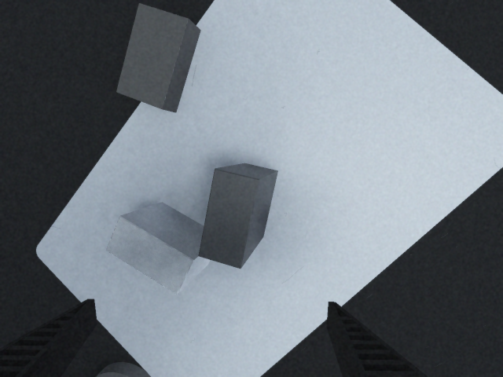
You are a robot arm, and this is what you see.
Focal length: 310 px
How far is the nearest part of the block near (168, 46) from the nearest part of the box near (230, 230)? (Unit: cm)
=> 8.6
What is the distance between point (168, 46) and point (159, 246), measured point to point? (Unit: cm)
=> 17.3
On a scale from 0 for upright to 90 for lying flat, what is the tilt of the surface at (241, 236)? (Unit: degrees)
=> 89
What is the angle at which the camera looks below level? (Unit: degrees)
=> 75
